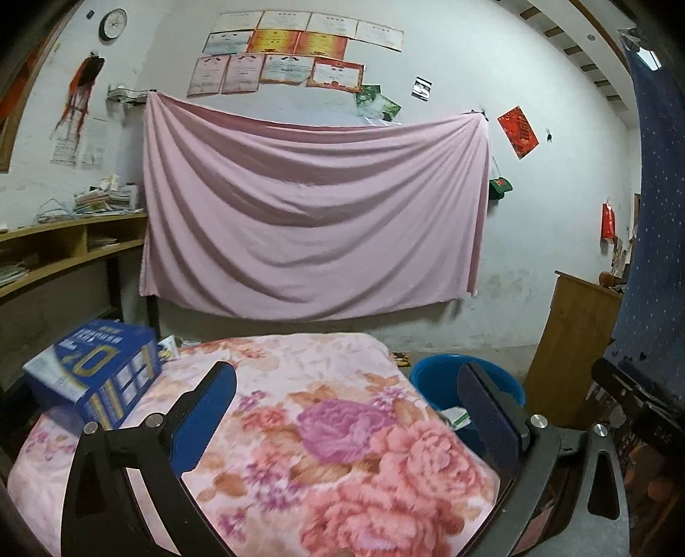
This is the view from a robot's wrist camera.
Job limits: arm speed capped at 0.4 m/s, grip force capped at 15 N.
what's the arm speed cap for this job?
0.4 m/s
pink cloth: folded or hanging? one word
Hanging
How far do you reckon the spot at column 235, row 80 is from the spot at column 507, row 236?
roughly 1811 mm
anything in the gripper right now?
No, there's nothing between the jaws.
What's the as-the-crow-flies distance from the spot at column 166, row 179 to the floral blanket @ column 343, row 429?
roughly 1231 mm
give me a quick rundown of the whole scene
It's a bedroom with a flower-print bed in front and a blue box on its left side. A big pink cloth hangs across the back wall below rows of certificates. There's a wooden shelf with papers on the left, and a blue tub and a brown wooden cabinet on the right.
Determine the distance from the spot @ column 168, row 349 to the spot at column 183, row 320.
roughly 1038 mm
